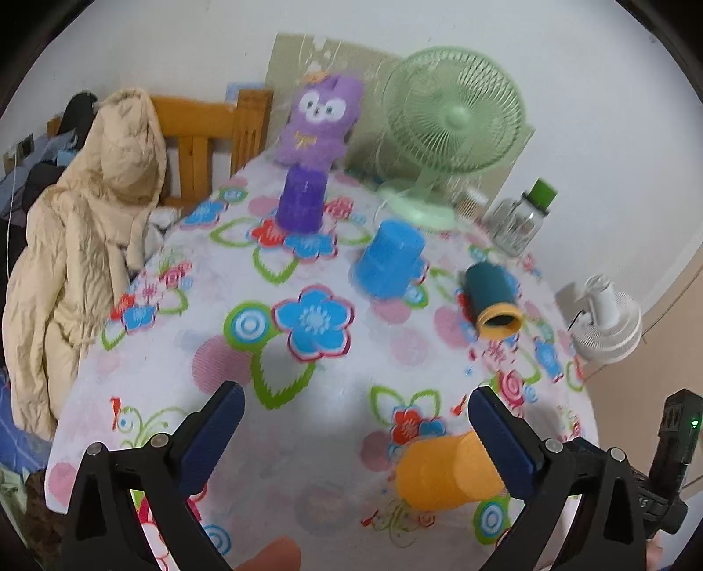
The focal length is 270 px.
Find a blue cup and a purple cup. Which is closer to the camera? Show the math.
Blue cup: at (389, 259), depth ≈ 28.0 cm
Purple cup: at (301, 200), depth ≈ 31.3 cm
Depths: 28.0 < 31.3
Closer: blue cup
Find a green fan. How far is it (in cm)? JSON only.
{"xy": [448, 128], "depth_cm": 29.8}
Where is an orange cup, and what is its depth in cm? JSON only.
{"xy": [444, 475], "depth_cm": 14.5}
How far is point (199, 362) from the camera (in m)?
0.211
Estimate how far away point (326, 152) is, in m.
0.449
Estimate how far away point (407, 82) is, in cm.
27.6
